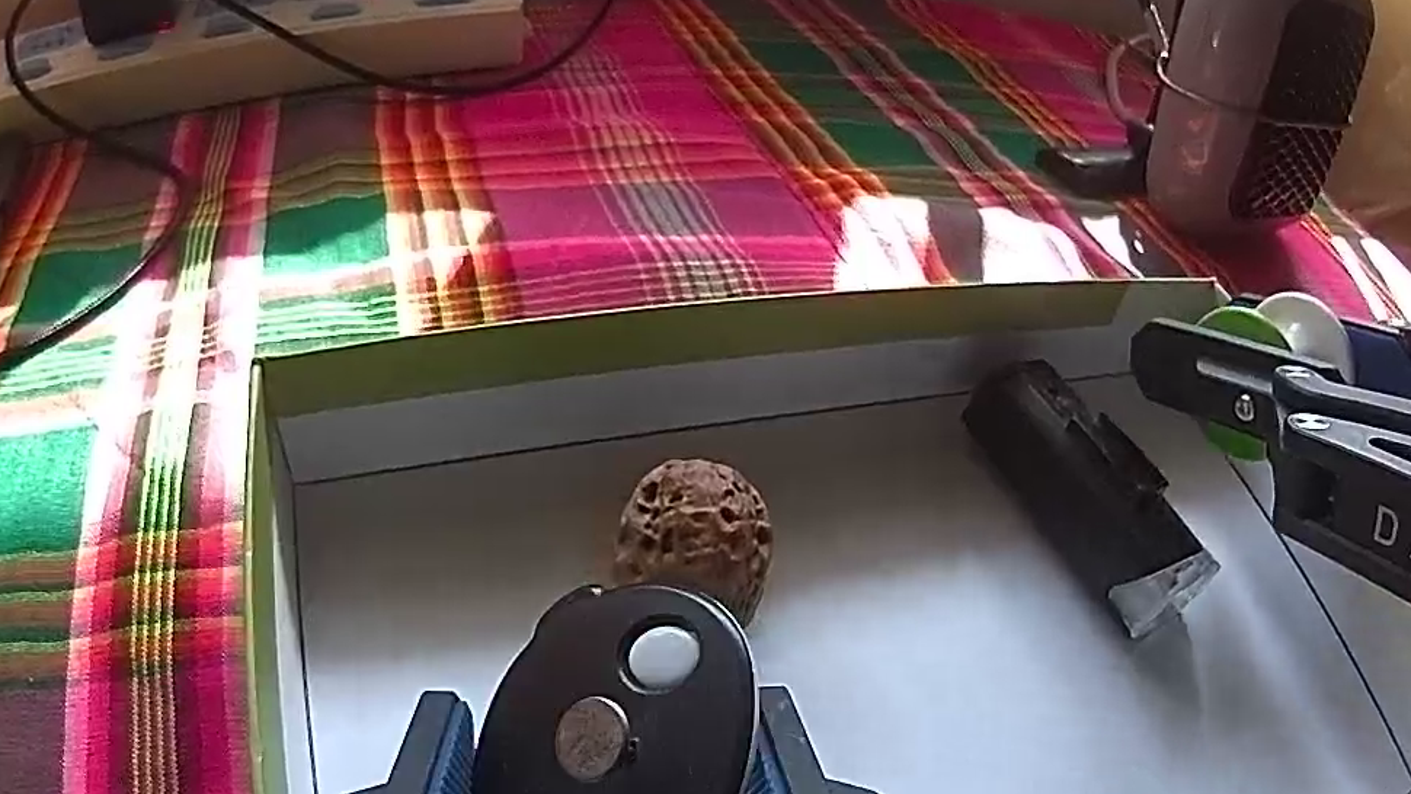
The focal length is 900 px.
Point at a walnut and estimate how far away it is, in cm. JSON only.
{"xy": [693, 525], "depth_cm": 14.4}
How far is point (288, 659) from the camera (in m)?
0.139
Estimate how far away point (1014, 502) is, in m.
0.187
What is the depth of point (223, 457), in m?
0.182
